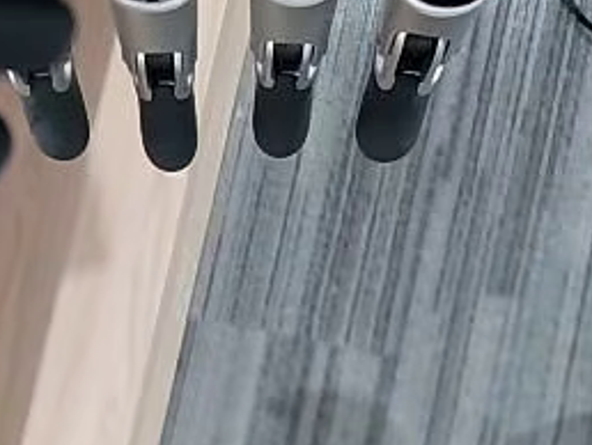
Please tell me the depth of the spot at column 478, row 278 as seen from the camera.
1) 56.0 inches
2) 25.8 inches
2
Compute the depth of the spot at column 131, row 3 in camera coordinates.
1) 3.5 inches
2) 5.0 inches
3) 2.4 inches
2
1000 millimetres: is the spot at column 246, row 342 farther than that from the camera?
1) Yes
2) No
2
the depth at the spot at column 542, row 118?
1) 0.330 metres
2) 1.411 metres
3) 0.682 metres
3
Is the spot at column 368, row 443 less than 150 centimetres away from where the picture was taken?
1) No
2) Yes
2
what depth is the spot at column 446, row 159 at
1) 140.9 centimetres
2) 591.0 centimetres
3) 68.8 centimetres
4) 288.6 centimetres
3
